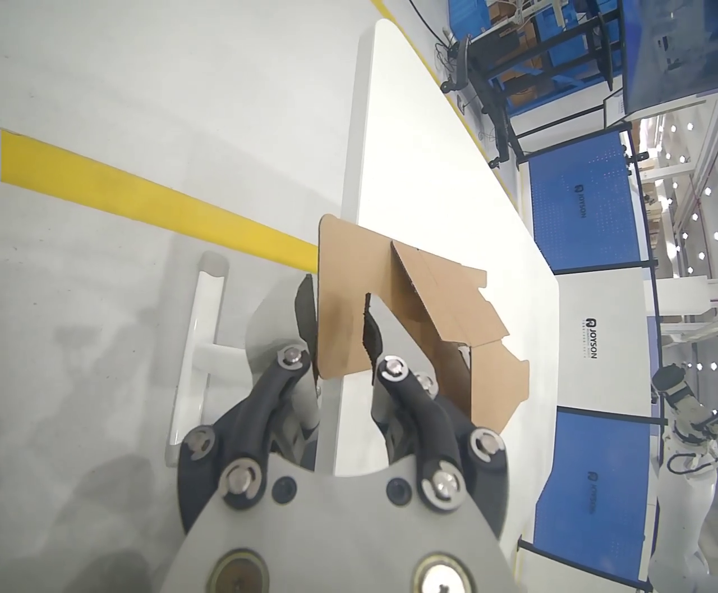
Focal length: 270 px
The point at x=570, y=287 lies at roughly 277.2 cm from the camera.
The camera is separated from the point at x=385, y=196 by 17.1 cm.
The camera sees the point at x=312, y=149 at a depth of 95.1 cm.
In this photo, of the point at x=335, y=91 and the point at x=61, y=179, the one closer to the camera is the point at x=61, y=179.
